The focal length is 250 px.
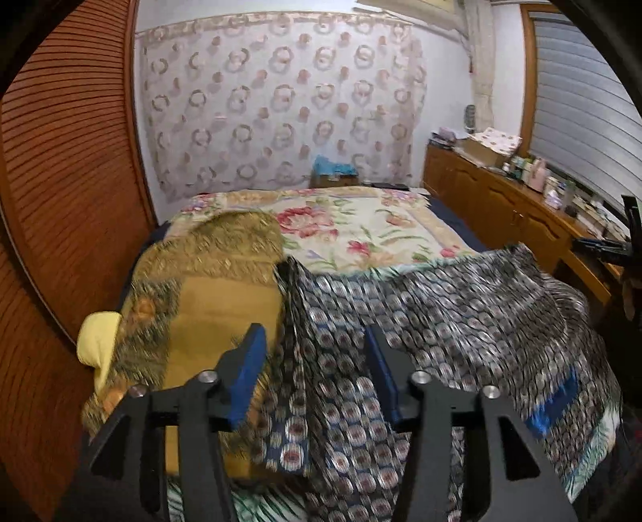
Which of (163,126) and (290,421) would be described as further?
(163,126)

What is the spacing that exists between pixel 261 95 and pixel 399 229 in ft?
4.821

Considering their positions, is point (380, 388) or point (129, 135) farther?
point (129, 135)

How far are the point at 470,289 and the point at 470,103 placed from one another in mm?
2485

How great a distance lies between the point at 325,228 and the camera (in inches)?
41.10

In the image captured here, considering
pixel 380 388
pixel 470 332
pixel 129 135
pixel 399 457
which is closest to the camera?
pixel 380 388

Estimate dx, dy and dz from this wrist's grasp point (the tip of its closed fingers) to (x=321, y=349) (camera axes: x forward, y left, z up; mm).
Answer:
(103, -6, -42)

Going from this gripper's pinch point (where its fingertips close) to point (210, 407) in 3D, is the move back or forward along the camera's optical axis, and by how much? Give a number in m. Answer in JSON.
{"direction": "back", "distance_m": 0.068}

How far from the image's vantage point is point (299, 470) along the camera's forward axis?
0.435ft

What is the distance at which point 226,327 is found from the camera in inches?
8.03

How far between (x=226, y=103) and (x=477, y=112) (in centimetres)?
207.7

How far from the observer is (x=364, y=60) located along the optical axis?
1411mm

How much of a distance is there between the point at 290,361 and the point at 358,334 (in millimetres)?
94

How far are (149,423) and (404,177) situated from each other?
239.4cm

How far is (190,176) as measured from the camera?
1.803m

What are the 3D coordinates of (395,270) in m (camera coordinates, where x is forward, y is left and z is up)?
(0.355, -0.119, -0.001)

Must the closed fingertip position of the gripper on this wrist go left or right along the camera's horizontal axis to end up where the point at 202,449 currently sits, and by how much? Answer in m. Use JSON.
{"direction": "left", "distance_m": 0.028}

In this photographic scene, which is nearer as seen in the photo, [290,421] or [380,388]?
[380,388]

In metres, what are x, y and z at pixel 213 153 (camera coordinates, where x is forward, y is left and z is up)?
(1.729, 0.825, 0.944)

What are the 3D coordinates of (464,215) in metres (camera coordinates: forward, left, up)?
(1.687, -1.186, 0.434)

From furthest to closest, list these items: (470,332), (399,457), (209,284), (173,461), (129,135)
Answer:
(129,135) → (470,332) → (209,284) → (399,457) → (173,461)

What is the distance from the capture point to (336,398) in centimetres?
21.0

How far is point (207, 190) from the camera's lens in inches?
75.34

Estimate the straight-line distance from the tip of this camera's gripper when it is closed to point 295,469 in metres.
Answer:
0.106

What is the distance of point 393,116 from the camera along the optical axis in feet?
5.682

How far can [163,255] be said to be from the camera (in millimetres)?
263

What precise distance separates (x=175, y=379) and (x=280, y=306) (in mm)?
122
